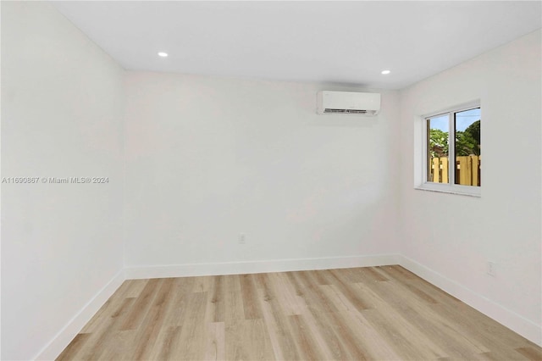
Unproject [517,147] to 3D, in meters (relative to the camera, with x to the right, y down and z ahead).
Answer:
(2.00, -0.26, 2.07)

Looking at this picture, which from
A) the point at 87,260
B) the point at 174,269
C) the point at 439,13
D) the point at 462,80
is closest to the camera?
the point at 439,13

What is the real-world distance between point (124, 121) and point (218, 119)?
1.06 meters

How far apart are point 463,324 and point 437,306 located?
0.28 metres

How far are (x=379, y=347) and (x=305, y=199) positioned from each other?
178 centimetres

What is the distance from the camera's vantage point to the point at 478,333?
202 cm

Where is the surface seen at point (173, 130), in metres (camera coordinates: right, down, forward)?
(-1.16, -0.59, 3.02)

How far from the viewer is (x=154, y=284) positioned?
287 centimetres

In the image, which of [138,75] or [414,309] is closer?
[414,309]

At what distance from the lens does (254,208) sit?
321 cm

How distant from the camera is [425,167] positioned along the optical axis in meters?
3.32

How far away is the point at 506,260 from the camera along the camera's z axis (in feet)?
7.09

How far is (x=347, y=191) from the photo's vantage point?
3402 millimetres

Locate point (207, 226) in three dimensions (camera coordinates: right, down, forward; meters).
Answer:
(-0.78, 0.56, 3.12)

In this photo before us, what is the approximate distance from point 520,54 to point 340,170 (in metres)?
1.93

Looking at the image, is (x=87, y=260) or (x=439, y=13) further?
(x=87, y=260)

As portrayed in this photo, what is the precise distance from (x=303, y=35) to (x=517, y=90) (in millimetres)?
1790

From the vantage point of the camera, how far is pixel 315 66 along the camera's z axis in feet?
8.96

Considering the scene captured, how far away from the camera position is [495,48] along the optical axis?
2.24m

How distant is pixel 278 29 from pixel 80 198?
208 cm

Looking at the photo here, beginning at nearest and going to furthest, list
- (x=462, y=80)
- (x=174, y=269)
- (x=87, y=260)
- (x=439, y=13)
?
(x=439, y=13)
(x=87, y=260)
(x=462, y=80)
(x=174, y=269)

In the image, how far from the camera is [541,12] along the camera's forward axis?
5.70 ft

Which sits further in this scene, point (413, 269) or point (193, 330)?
point (413, 269)
